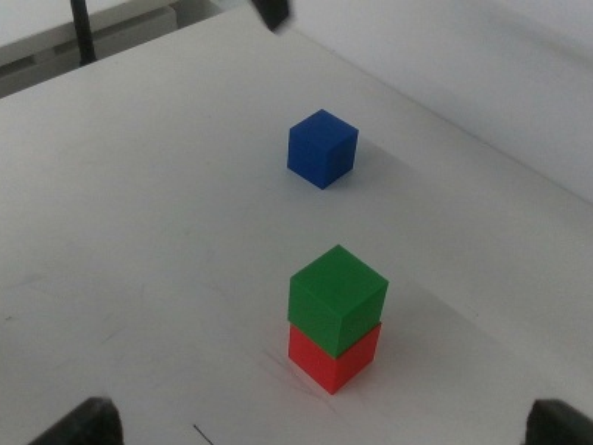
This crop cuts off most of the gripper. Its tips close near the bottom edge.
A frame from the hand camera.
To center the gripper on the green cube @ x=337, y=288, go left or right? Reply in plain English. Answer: In the photo, the green cube @ x=337, y=288 is found to the right of the gripper.
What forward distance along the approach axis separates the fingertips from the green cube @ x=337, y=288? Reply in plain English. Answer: To be level with the green cube @ x=337, y=288, the gripper must still advance 33.6 cm.
